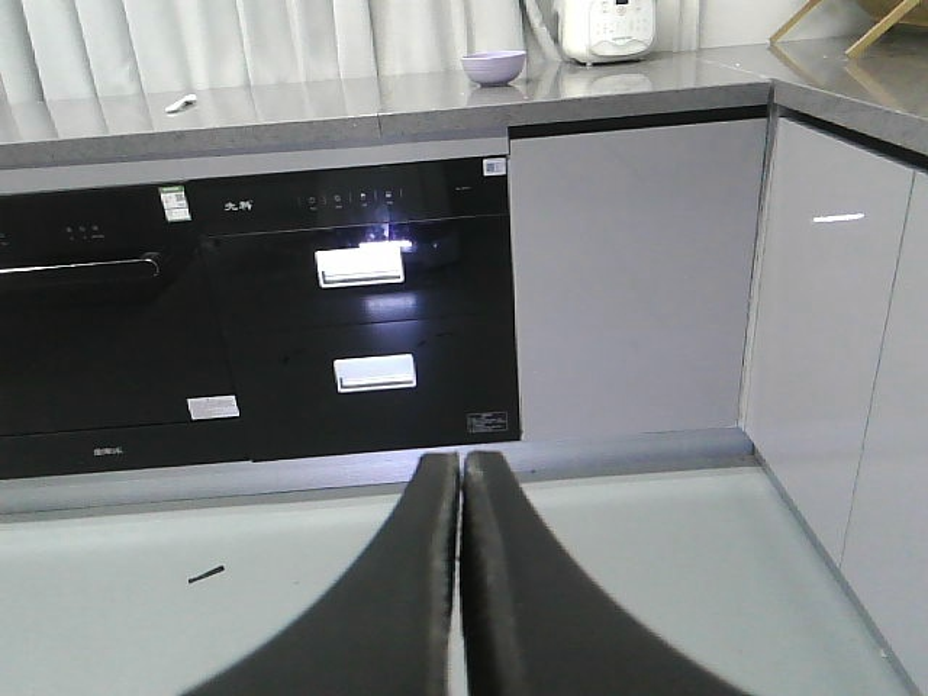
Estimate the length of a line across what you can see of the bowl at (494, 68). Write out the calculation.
Actual size ≈ 11.8 cm
Edge pixels: (465, 70), (524, 67)
Size in the image = sqrt((524 - 465)^2 + (70 - 67)^2) = 59 px
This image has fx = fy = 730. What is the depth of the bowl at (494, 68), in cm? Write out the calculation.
Distance = focal length * actual size / size in the image = 730 * 11.8 / 59 = 146.0 cm
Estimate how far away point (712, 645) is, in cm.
119.7
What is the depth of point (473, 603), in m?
0.098
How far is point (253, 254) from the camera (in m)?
1.390
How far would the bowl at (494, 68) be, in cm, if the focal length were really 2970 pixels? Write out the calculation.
Distance = focal length * actual size / size in the image = 2970 * 11.8 / 59 = 594.0 cm
